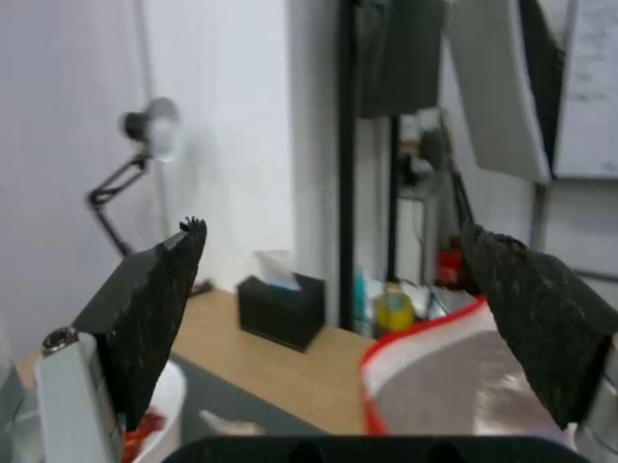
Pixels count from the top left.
With the spot at (197, 112) as zero, what's the depth of the spot at (460, 38) in meters?
0.570
what is distance of the spot at (481, 181) to the camera
[meters]
2.481
Depth to the spot at (326, 325), please. [meters]
0.828
Camera distance of the spot at (461, 322) in meters?
0.259
Estimate how far from the lens the spot at (351, 26) is. [meters]
0.735
